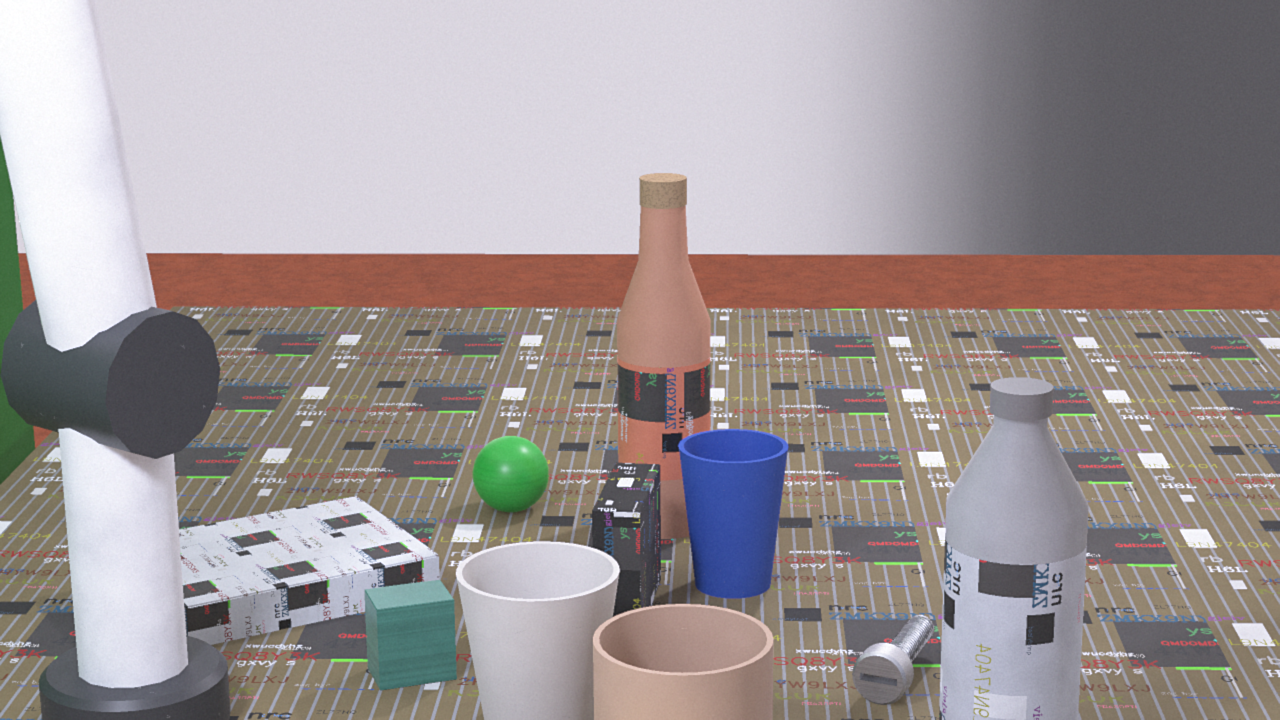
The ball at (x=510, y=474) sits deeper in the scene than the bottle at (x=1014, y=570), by 39.1 cm.
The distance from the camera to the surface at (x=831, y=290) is 535.6 cm.
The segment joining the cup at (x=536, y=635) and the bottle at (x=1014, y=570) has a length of 24.0 cm.
